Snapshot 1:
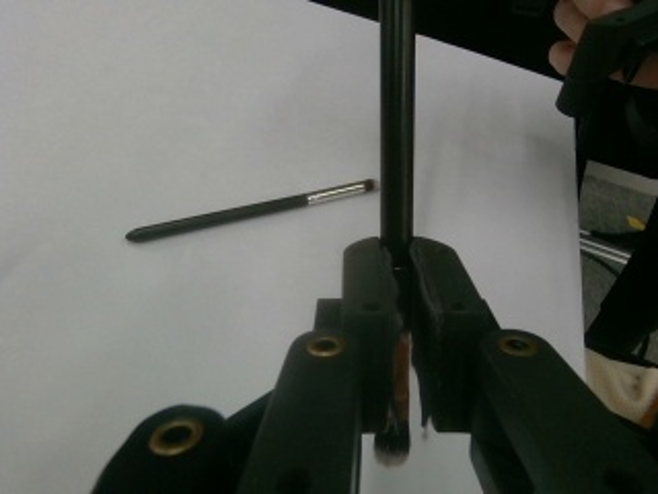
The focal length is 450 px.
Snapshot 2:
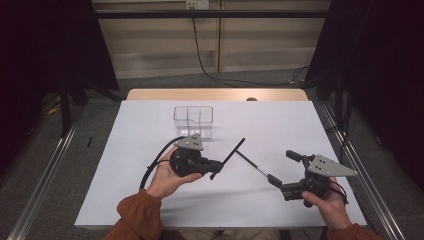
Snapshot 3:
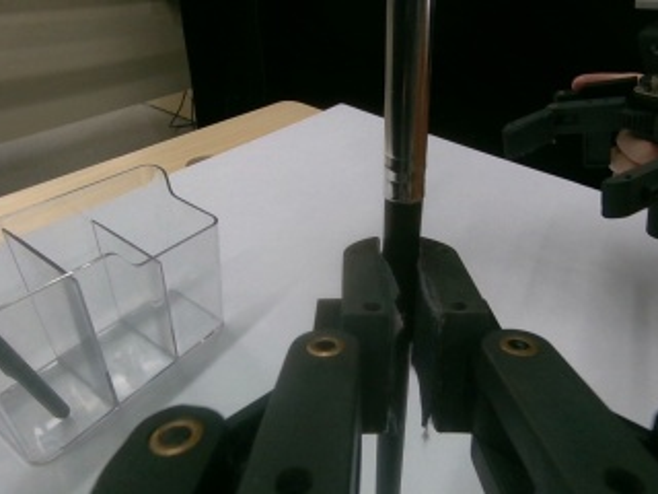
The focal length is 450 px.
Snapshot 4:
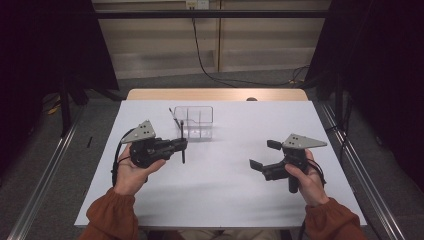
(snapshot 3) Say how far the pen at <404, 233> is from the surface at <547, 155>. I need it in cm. 103.5 centimetres
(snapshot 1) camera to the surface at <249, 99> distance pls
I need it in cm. 34.1 centimetres
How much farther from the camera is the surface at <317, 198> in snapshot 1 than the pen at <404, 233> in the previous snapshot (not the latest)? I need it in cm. 19.3 centimetres
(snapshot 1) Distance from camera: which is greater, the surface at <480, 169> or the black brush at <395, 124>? The surface at <480, 169>
